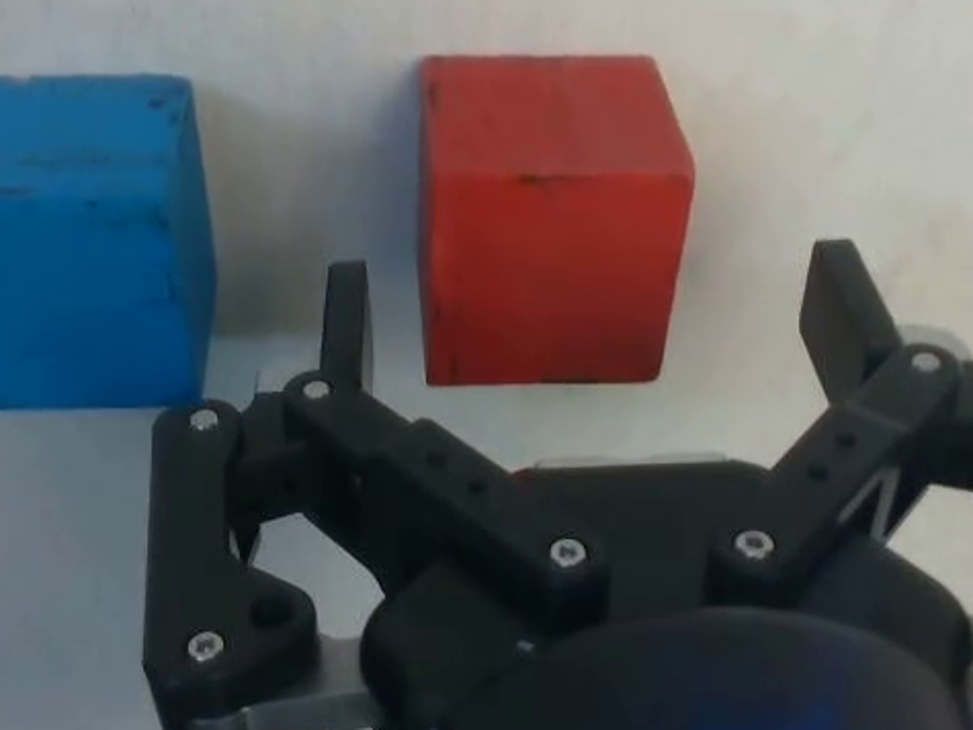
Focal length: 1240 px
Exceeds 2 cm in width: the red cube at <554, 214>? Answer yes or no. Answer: Yes.
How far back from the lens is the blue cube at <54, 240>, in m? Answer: 0.227 m.
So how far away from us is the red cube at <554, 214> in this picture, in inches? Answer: 9.0 in.
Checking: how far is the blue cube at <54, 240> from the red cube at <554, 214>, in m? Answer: 0.091 m.
